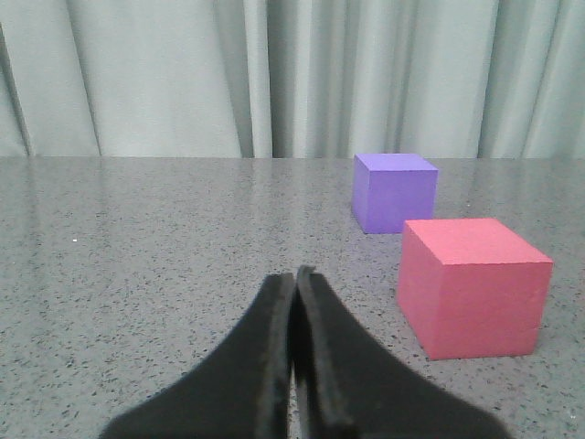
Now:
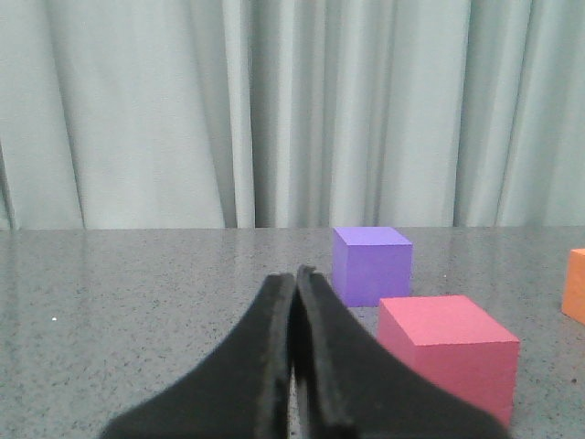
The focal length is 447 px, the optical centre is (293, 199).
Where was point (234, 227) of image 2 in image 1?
[251, 156]
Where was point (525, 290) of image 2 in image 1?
[552, 219]
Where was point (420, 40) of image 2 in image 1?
out of view
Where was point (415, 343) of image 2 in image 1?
[443, 262]
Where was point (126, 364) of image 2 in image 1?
[147, 283]
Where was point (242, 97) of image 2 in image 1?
[259, 16]
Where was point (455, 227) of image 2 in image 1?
[480, 158]
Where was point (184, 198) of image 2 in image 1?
[199, 126]
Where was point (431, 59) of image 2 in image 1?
out of view
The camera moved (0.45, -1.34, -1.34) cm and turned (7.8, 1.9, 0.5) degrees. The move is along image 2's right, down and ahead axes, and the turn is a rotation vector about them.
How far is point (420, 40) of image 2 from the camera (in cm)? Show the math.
In image 1: out of view, so can't triangulate
Depth ≈ 63.9 cm
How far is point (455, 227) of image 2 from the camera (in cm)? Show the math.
In image 1: (480, 158)
Lens distortion: small
With the camera's turn undone = (480, 158) rotated by (-7.8, -1.9, -0.5) degrees = (462, 218)
Disparity in y = 218 - 227 = -9 px, too small to triangulate
Depth ≈ 70.1 cm
